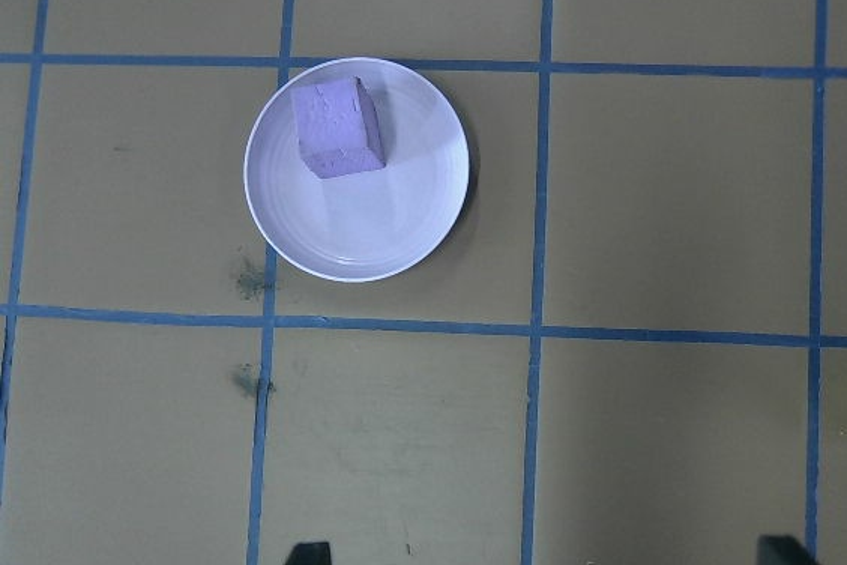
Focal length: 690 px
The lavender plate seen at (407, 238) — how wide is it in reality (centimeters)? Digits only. 19.8
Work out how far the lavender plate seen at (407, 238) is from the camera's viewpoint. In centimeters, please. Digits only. 61.6
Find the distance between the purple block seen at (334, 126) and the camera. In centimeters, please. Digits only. 57.0
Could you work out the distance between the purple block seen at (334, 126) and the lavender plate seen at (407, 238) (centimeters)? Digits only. 11.3
